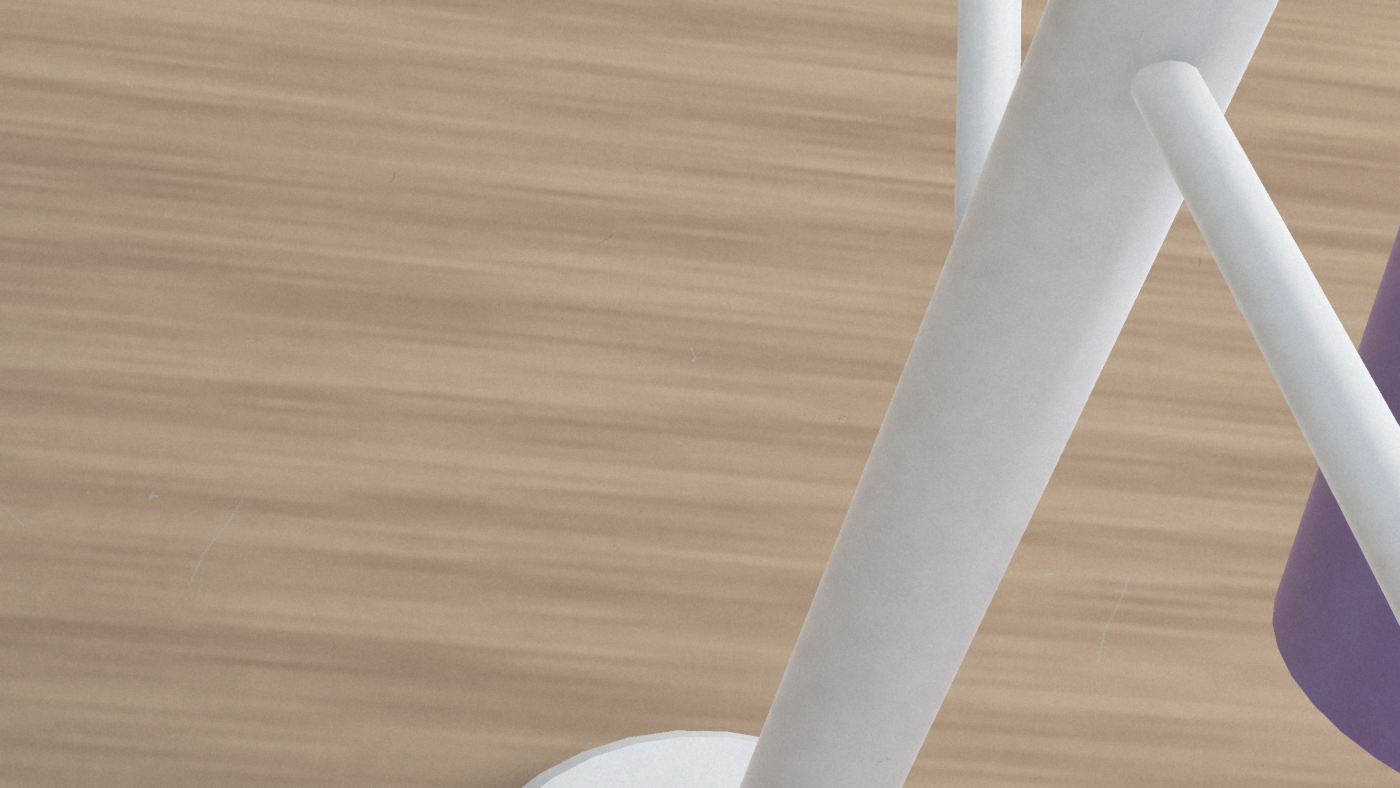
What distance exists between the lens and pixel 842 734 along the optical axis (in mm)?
416

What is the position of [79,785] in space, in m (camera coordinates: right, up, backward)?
(-0.107, -0.068, -0.519)

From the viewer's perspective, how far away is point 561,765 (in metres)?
0.53

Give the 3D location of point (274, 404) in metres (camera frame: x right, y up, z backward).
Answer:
(-0.081, -0.002, -0.575)

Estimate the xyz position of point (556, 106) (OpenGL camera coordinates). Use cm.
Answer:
(-3.0, 6.1, -63.4)

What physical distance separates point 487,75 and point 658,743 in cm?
17.1

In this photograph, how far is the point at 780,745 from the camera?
429 mm

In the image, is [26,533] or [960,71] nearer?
[960,71]

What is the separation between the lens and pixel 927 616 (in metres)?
0.39

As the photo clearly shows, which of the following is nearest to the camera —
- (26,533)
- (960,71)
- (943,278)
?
(943,278)

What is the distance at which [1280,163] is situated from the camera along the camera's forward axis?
2.174 ft

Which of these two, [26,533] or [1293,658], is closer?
[1293,658]

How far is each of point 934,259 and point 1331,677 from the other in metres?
0.24

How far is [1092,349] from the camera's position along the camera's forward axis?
1.141ft

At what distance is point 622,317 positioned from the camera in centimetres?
60.3

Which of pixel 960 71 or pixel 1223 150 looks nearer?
pixel 1223 150

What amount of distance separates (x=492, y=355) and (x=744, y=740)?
0.10 metres

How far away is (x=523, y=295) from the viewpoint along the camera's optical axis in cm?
60.2

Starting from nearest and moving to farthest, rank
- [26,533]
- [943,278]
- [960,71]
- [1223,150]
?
1. [1223,150]
2. [943,278]
3. [960,71]
4. [26,533]

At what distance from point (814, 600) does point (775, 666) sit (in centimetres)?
15.1

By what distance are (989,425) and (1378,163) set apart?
33.6cm

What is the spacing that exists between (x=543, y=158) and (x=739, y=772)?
15.5 cm

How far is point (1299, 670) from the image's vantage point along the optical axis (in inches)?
15.96
